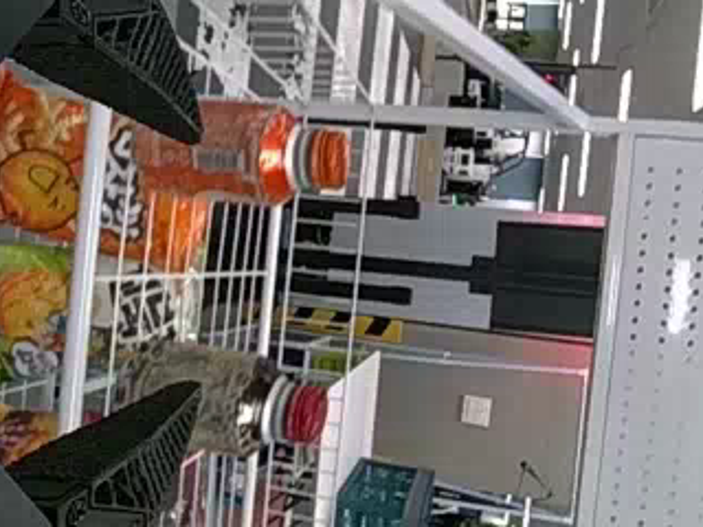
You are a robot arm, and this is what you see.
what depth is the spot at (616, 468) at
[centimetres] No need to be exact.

43 cm.

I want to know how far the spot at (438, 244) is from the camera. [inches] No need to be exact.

86 in.

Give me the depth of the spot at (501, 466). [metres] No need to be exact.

2.00 m.

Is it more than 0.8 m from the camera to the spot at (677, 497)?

No.

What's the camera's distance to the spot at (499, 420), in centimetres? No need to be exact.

202 cm.

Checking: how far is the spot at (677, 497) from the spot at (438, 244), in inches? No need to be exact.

71 in.

